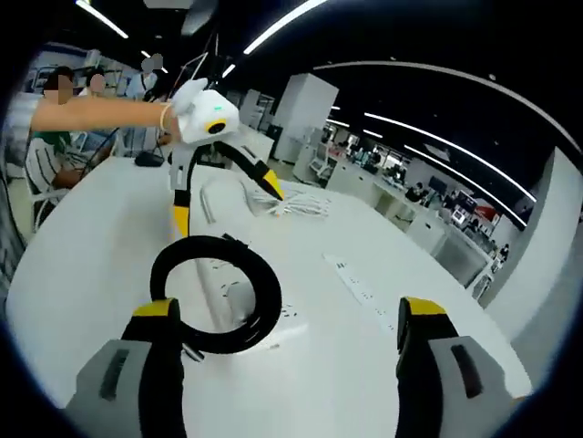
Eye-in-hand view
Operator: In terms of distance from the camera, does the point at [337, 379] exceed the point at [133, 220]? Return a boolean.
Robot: false
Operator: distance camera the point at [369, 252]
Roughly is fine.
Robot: approx. 0.50 metres
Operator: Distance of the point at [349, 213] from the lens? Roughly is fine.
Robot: approx. 0.74 metres
